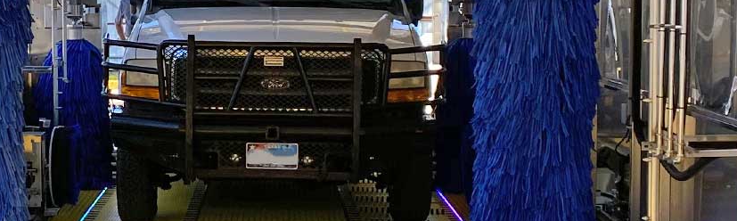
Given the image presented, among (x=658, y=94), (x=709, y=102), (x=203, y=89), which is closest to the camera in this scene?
(x=658, y=94)

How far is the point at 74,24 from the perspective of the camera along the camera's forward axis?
408 inches

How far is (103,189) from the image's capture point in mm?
10484

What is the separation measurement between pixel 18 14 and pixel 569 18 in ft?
7.40

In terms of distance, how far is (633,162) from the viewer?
6.76 meters

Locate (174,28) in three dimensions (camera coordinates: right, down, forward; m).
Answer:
(-1.15, -0.49, 8.48)

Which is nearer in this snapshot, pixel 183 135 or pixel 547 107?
pixel 547 107

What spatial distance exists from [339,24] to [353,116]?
0.65m

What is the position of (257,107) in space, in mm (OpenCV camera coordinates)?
(-632, -18, 8184)

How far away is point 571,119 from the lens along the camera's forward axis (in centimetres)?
609

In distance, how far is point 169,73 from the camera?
824 centimetres

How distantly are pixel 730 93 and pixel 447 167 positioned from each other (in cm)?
457

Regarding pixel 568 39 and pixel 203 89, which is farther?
pixel 203 89

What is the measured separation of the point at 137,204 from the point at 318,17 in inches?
62.5

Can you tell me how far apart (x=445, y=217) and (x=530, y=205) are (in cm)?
328

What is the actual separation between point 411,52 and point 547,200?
2.54 m

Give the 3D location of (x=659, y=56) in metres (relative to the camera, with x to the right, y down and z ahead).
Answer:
(0.98, -0.18, 4.91)

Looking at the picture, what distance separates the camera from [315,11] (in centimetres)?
874

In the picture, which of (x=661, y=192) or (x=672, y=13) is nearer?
(x=672, y=13)

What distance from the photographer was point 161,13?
28.8 ft

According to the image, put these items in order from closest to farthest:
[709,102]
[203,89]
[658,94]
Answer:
[658,94] → [709,102] → [203,89]

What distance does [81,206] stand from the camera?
9616 millimetres

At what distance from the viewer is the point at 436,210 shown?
31.8 feet
